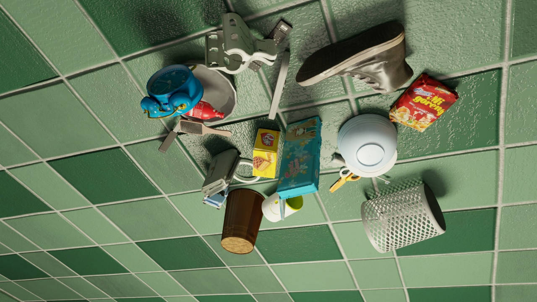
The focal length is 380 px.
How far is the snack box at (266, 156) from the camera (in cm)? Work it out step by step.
Edges: (267, 129), (263, 177)
Real size across the line of sight ≈ 12.9 cm
Size in pixels = sqrt((267 - 263)^2 + (177 - 129)^2) = 48 px
Depth = focal length * real size / size in pixels = 380 * 12.9 / 48 = 102.1 cm
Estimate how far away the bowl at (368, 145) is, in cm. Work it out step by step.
Edges: (337, 142), (397, 142)
Real size across the line of sight ≈ 14.7 cm
Size in pixels = 397 - 337 = 60 px
Depth = focal length * real size / size in pixels = 380 * 14.7 / 60 = 93.1 cm
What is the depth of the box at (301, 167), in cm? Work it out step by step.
Edges: (290, 123), (282, 219)
Real size across the line of sight ≈ 23.2 cm
Size in pixels = sqrt((290 - 282)^2 + (219 - 123)^2) = 96 px
Depth = focal length * real size / size in pixels = 380 * 23.2 / 96 = 91.8 cm
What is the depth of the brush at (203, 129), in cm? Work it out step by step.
Edges: (178, 124), (231, 135)
Real size across the line of sight ≈ 13.9 cm
Size in pixels = sqrt((231 - 178)^2 + (135 - 124)^2) = 54 px
Depth = focal length * real size / size in pixels = 380 * 13.9 / 54 = 97.8 cm
